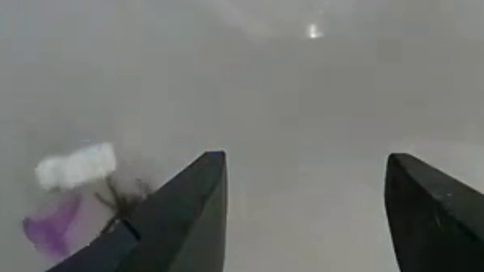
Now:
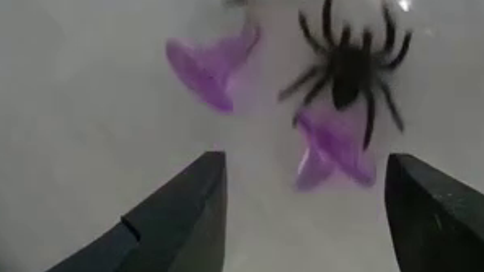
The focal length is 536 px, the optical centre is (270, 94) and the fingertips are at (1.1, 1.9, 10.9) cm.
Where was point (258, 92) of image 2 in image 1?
[84, 236]
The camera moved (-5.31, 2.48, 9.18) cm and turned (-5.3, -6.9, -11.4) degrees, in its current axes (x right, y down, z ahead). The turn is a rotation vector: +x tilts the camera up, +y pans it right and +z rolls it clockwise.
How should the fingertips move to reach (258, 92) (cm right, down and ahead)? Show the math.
Match in image 1: (84, 236)
Lens distortion: small
Corrected for the turn = (84, 236) rotated by (5.3, 6.9, 11.4) degrees = (138, 149)
Shift in x = 138 - 258 = -120 px
Pixels from centre = 138 - 270 = -132 px
Depth = (focal length × move right - pixels from centre × move ahead) / shift = (536 × (-5.31) - (-132) × 9.18) / (-120) = (-2846.16 - (-1211.76)) / (-120) = -1634.4 / (-120) = 13.6 cm
Right of the camera = (x - centre x) × depth / focal length = (258 - 270) × 13.6 / 536 = -0.3 cm
Down from the camera = (y - centre y) × depth / focal length = (92 - 94) × 13.6 / 536 = -0.1 cm
From the fingertips = (right, down, depth) - fingertips = (-0.3, -0.1, 13.6) - (1.1, 1.9, 10.9) = (-1.4, -2.0, 2.7) cm
Between the fingers? no
